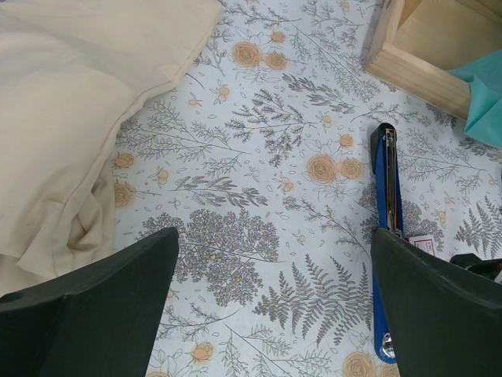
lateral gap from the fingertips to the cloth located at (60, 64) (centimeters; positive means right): -18.9
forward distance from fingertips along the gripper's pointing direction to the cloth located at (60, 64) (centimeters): 18.8
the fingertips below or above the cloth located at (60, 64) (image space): below
